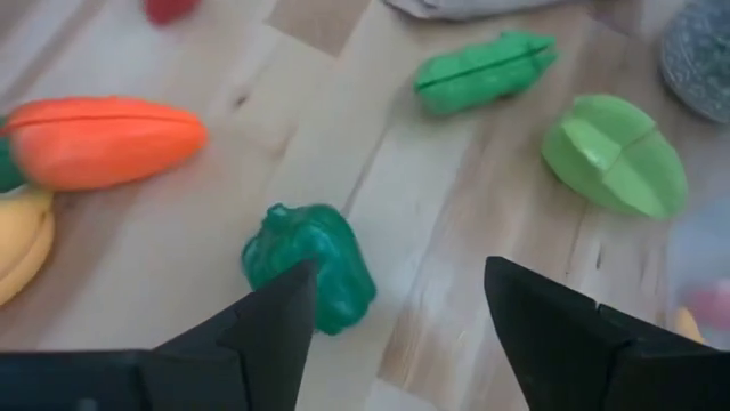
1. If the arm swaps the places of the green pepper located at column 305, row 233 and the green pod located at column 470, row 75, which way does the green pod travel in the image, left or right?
left
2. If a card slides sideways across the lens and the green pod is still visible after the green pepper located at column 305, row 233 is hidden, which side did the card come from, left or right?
left
